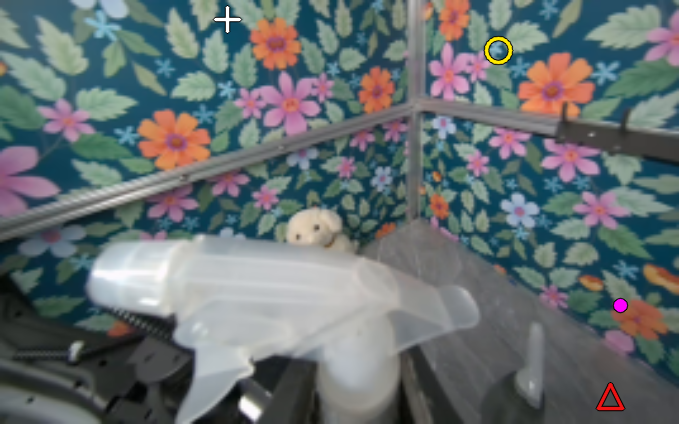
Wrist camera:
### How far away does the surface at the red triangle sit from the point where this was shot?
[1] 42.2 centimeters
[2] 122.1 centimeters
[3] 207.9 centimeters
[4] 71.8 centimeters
[1] 42.2 centimeters

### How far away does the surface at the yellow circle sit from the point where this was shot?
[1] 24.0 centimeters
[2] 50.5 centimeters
[2] 50.5 centimeters

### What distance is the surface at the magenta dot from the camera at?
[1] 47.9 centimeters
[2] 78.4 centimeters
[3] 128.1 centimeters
[1] 47.9 centimeters

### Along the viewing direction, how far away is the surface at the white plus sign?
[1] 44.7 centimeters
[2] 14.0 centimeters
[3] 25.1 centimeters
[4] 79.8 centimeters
[1] 44.7 centimeters

